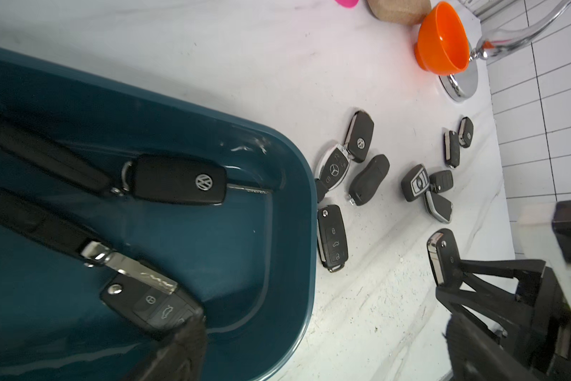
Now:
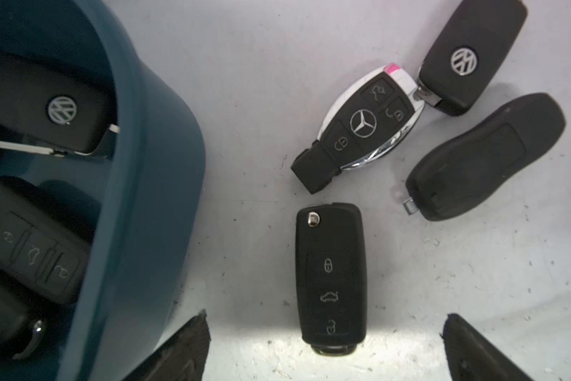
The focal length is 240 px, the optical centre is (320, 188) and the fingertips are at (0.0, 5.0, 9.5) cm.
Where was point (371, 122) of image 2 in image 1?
[336, 169]
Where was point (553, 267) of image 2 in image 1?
[391, 215]
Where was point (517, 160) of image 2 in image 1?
[380, 179]
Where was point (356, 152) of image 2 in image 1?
[333, 182]
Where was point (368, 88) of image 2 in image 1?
[333, 154]
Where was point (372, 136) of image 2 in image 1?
[337, 175]
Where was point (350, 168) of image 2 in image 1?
[331, 189]
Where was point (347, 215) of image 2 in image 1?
[336, 210]
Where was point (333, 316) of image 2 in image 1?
[338, 252]
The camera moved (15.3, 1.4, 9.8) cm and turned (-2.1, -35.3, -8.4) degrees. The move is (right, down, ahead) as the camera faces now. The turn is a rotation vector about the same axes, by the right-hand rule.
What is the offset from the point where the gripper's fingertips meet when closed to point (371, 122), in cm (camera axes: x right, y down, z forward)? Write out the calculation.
Same point in image 1: (336, 169)
Lens distortion: small
Corrected for the turn = (336, 169) rotated by (2.1, 35.3, 8.4) degrees = (520, 170)
Parallax in x = 520 − 371 = 149 px
Pixels from centre = 520 − 320 = 200 px
Depth = (focal length × move right − pixels from centre × move ahead) / parallax = (240 × 15.3 − 200 × 9.8) / 149 = (3672 − 1960) / 149 = 1712 / 149 = 11.5 cm
Right of the camera ≈ 2.4 cm
Down from the camera ≈ -3.0 cm
Offset = (right, down, depth) − fingertips = (2.4, -3.0, 11.5) − (0.0, 5.0, 9.5) = (2.4, -8.0, 2.0) cm
Between the fingers? no
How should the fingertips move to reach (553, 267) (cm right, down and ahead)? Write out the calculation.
Same point in image 1: (391, 215)
Lens distortion: small
Corrected for the turn = (391, 215) rotated by (2.1, 35.3, 8.4) degrees = (614, 248)
Parallax in x = 614 − 553 = 61 px
Pixels from centre = 614 − 320 = 294 px
Depth = (focal length × move right − pixels from centre × move ahead) / parallax = (240 × 15.3 − 294 × 9.8) / 61 = (3672 − 2881.2) / 61 = 790.8 / 61 = 13.0 cm
Right of the camera ≈ 12.6 cm
Down from the camera ≈ 4.0 cm
Offset = (right, down, depth) − fingertips = (12.6, 4.0, 13.0) − (0.0, 5.0, 9.5) = (12.6, -1.0, 3.5) cm
Between the fingers? no
